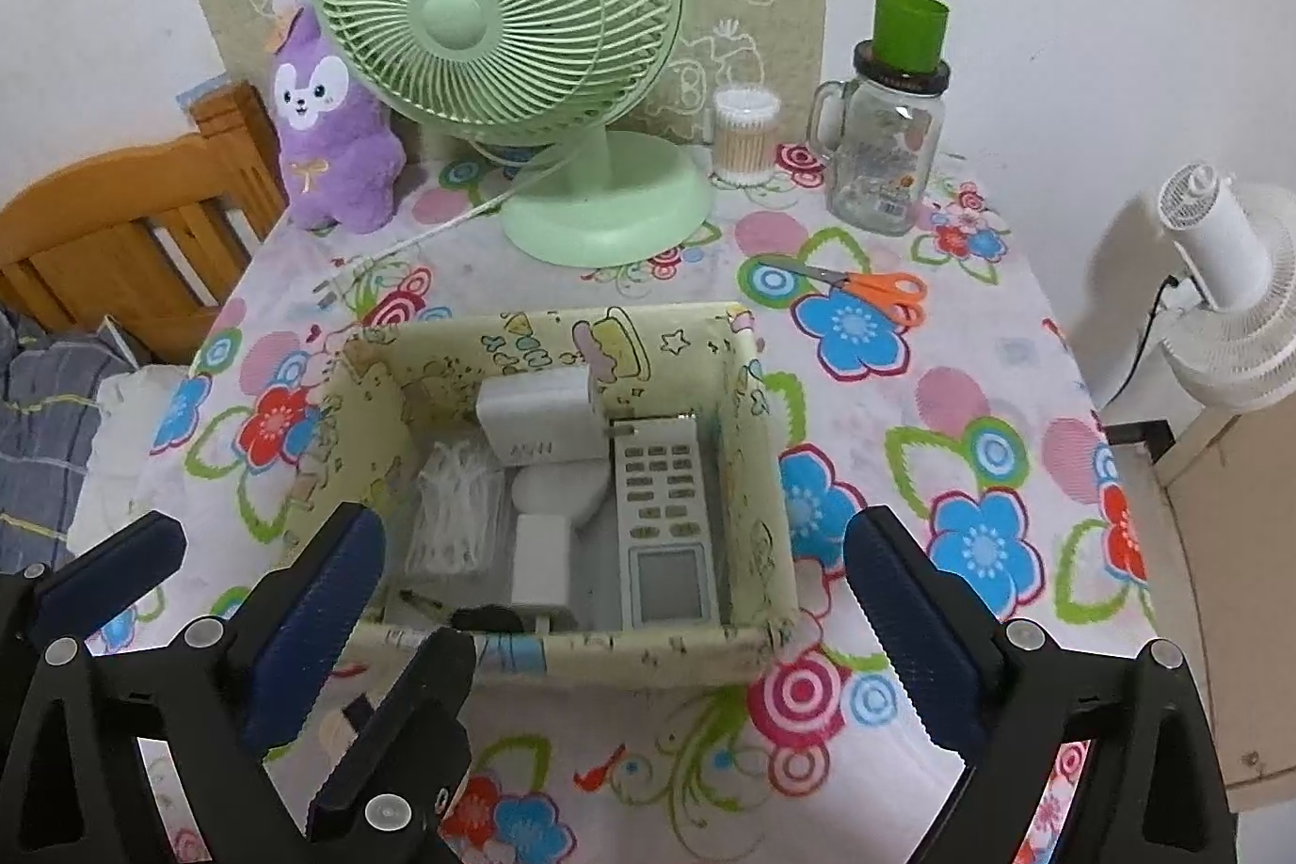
1. In a re-render with exponential distance fog, which would show stronger contrast, the white adapter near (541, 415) or the purple plush?
The white adapter
2. Once the photo is flipped left to right, which side of the frame holds the purple plush, right or left?
Right
3. Someone says the white adapter is nearer to the camera than the purple plush. Are they right?
Yes
4. Which way should a wrist camera swing, right or left, to re-center its view from the white adapter to the purple plush?
Left
